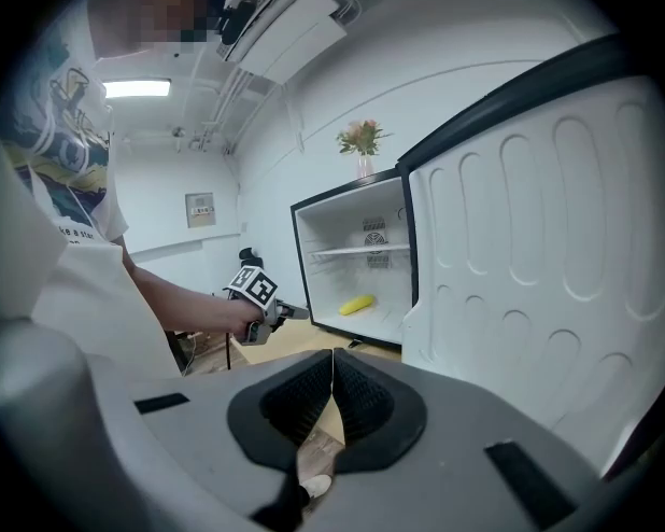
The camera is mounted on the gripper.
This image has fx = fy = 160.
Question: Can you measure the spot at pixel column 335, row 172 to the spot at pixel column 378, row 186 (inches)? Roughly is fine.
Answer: 42in.

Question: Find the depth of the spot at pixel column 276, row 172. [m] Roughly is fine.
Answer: 1.77m.

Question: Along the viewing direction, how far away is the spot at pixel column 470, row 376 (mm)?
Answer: 172mm.

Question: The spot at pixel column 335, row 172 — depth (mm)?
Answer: 1248mm.

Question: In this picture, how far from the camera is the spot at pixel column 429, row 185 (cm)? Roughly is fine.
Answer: 21cm.

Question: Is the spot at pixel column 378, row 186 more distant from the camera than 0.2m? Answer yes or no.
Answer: Yes.

